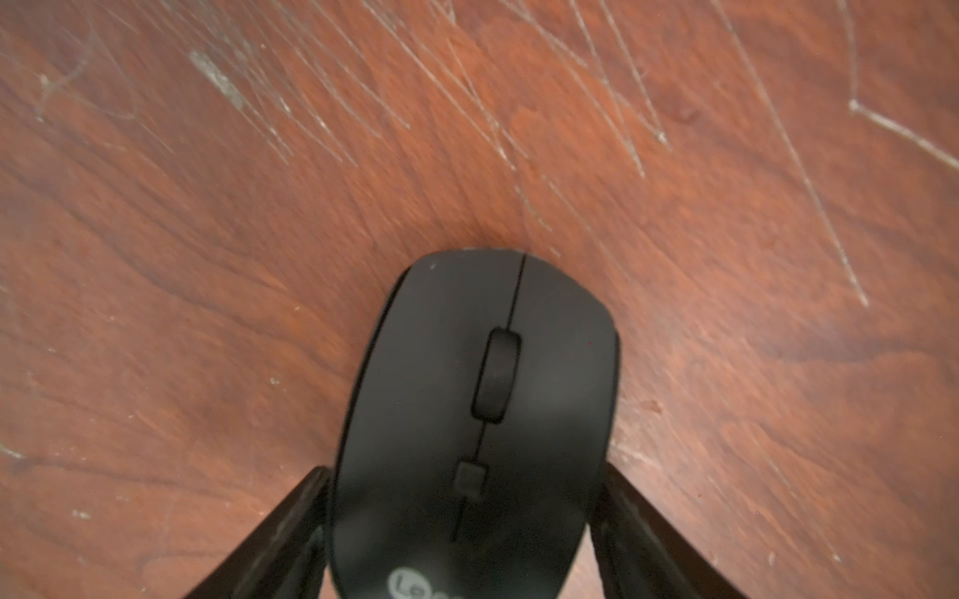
Prompt: Please say distance from gripper finger tip until the black mouse near <494, 327>.
Options: 0.05 m | 0.03 m
Response: 0.05 m

